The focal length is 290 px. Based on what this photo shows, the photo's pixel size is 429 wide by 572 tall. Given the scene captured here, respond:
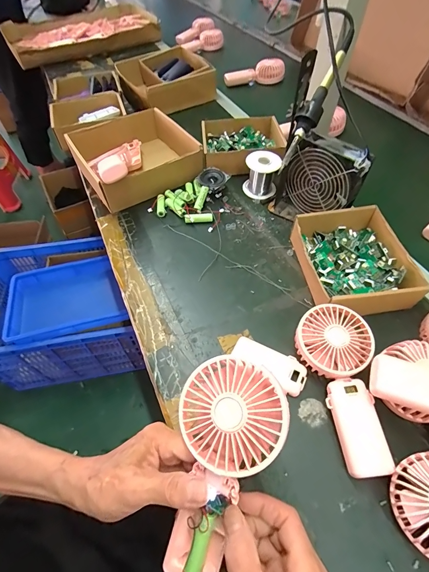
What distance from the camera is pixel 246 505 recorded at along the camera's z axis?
242 mm

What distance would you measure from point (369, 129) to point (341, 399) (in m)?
0.760

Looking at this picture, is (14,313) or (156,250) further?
(14,313)

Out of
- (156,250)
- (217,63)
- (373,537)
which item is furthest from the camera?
(217,63)

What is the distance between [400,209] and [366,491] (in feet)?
2.126

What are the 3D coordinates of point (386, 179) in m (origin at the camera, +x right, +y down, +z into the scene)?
(0.443, -0.274, 0.759)

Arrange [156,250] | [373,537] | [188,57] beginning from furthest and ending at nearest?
1. [188,57]
2. [156,250]
3. [373,537]

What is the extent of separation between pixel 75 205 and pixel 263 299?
107.8 centimetres

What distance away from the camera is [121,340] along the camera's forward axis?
0.894 metres

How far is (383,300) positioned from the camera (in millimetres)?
383

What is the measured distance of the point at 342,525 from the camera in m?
0.291

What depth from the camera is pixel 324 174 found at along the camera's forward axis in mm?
467

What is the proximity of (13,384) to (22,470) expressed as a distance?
86.5 cm

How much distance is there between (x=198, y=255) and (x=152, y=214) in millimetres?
134

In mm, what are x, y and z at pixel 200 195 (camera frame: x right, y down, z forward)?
(-26, -169, 548)

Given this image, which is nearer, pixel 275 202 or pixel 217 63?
pixel 275 202

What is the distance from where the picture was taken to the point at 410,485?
28.1 centimetres

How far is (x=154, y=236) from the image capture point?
20.14 inches

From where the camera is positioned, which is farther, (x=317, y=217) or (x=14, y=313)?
(x=14, y=313)

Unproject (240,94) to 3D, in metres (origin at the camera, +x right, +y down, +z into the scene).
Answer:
(0.083, -0.601, 0.924)

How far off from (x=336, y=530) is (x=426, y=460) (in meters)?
0.112

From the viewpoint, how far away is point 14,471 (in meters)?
0.272

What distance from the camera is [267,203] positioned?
55.5cm
